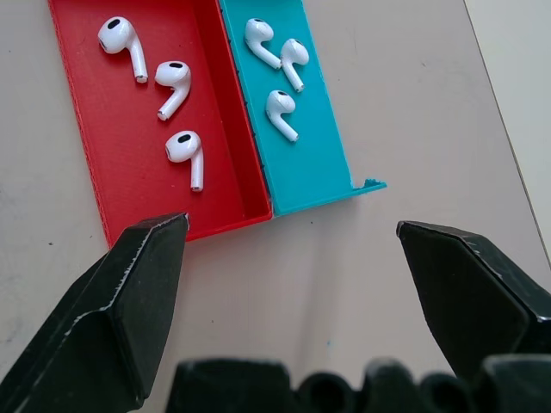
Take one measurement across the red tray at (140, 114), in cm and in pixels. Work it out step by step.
Real size ≈ 7.9 cm
Edge pixels: (80, 130), (239, 90)
Size in pixels = √((239 − 80)² + (130 − 90)²) = 164 px
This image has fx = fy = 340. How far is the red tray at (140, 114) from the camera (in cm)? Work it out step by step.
Distance = focal length × real size / size in pixels = 340 × 7.9 / 164 = 16.4 cm
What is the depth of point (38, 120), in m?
0.16
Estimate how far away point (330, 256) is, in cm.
20.7
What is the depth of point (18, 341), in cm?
14.2
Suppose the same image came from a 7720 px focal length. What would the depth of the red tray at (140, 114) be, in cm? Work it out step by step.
Distance = focal length × real size / size in pixels = 7720 × 7.9 / 164 = 371.9 cm
